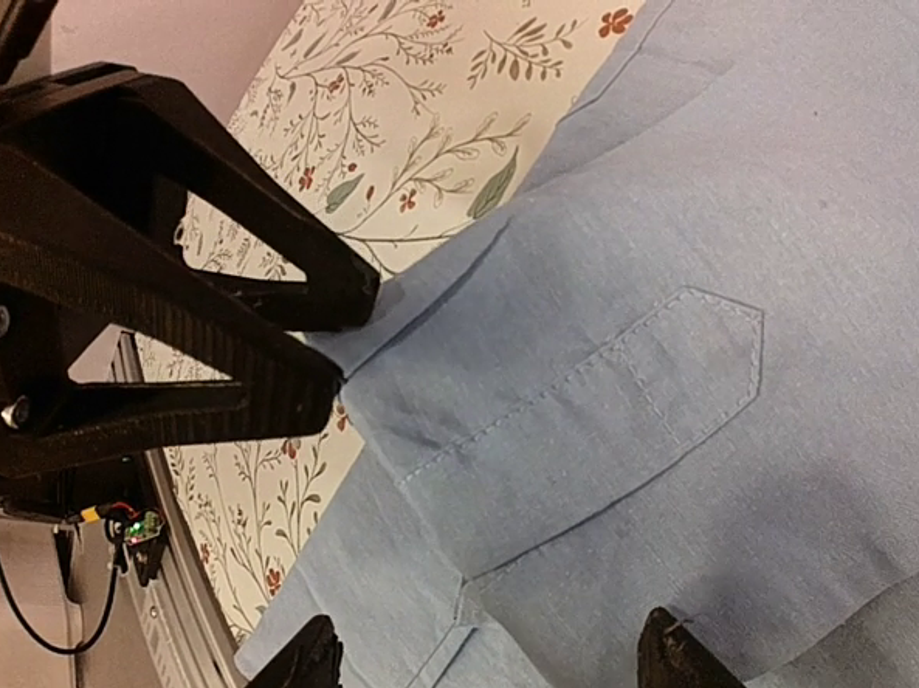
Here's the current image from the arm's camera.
Left or right: which way must the jaws travel to line up with the blue cloth seen at x=676, y=386?
=> right
Along the approach axis only, how far from the fingertips to the blue cloth seen at x=676, y=386?
=> 4.4 cm
